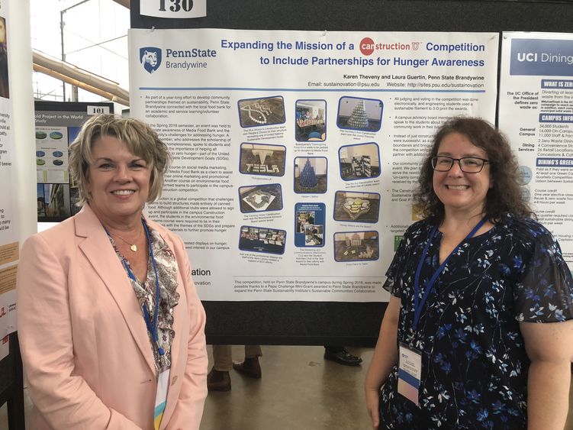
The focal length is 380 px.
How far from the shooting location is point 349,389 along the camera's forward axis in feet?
9.90

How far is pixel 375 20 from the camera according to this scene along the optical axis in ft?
5.32

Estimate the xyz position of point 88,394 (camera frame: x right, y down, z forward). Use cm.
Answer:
(-56, 51, 107)

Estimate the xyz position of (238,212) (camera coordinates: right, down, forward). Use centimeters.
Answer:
(-22, -1, 170)

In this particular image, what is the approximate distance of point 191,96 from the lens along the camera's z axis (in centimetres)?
165

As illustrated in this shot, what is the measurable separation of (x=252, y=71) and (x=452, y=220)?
102 cm

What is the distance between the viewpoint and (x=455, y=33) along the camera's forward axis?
1.63 meters

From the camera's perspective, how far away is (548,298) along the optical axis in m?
1.04

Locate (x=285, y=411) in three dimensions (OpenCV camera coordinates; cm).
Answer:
(-1, 140, 270)

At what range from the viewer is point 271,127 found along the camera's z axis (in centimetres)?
167

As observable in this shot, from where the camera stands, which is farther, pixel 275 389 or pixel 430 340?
pixel 275 389

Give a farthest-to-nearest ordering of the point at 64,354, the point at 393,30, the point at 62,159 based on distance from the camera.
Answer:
the point at 62,159 > the point at 393,30 > the point at 64,354

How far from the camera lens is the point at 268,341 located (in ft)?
5.78

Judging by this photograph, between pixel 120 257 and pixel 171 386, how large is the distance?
45 centimetres

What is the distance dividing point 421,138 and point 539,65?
60cm

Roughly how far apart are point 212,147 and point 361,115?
672mm

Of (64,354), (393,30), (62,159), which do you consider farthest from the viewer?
(62,159)

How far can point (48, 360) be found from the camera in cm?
103

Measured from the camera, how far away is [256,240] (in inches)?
67.2

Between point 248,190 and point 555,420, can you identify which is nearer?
point 555,420

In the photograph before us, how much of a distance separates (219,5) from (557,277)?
160cm

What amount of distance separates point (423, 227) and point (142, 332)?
101 cm

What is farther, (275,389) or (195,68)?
(275,389)
